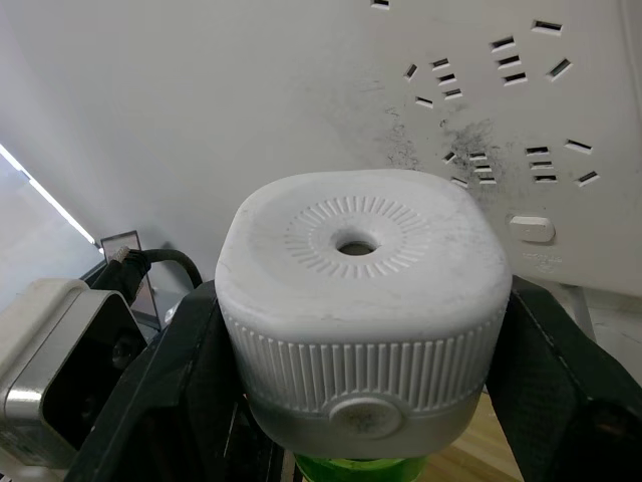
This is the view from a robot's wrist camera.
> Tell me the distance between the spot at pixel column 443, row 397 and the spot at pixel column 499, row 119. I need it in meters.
0.127
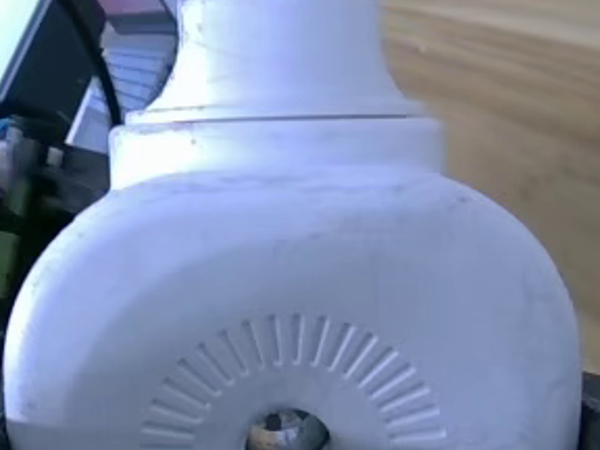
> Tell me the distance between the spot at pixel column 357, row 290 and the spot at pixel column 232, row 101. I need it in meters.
0.023
